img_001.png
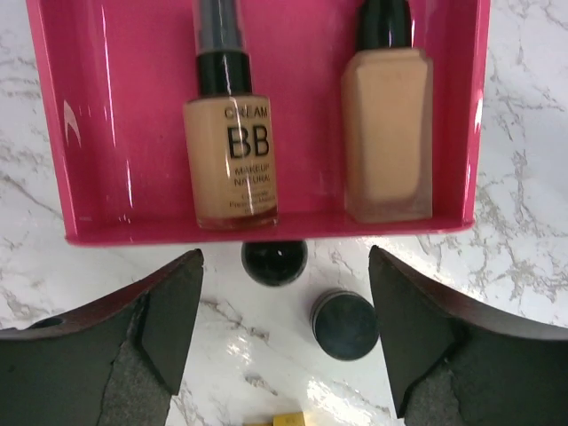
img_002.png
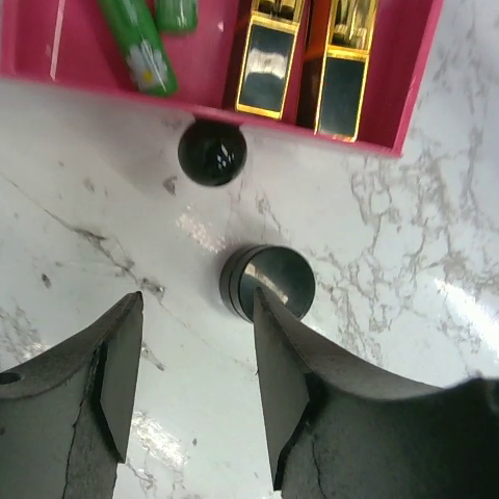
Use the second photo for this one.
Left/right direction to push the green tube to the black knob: right.
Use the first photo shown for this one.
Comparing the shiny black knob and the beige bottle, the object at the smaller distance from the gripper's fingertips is the shiny black knob.
